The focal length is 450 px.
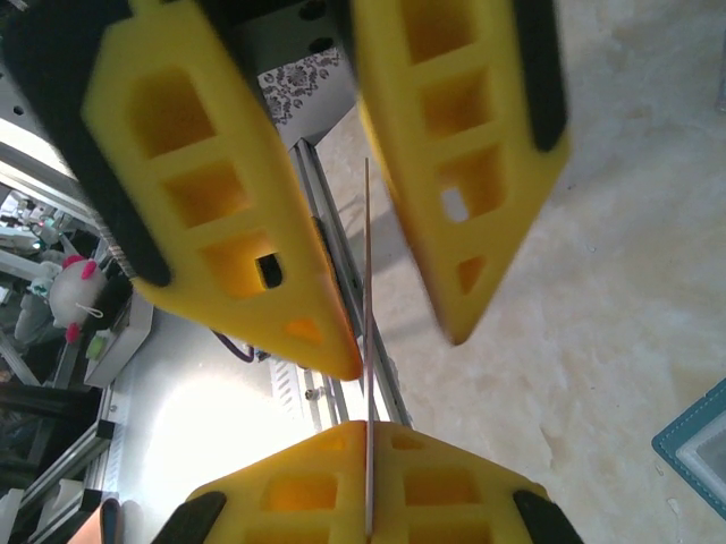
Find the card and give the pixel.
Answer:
[365, 285]

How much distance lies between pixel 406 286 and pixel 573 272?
5.73 inches

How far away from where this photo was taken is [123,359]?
2.604 ft

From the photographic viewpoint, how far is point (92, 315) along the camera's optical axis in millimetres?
770

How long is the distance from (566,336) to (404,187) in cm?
25.1

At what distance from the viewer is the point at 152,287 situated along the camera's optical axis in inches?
2.74

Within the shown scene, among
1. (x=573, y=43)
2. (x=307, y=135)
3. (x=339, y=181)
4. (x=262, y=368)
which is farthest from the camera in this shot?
(x=307, y=135)

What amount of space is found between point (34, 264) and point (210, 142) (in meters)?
1.394

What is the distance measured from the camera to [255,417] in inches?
18.53

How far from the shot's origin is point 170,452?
0.560 meters

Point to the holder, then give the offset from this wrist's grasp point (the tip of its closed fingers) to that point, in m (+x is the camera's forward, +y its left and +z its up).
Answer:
[698, 448], offset (0.113, -0.156, -0.045)

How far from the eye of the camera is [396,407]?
1.145 feet

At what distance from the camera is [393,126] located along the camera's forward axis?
6.6 cm

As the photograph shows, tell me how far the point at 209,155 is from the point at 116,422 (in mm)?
806

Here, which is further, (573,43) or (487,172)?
(573,43)

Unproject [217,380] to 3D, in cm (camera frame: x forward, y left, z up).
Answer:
(55.9, 18.3, -13.0)

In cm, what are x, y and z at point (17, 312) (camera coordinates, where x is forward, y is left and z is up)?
(307.9, 241.2, -24.8)

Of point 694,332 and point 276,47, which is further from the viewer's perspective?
point 694,332

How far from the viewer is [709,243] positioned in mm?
249
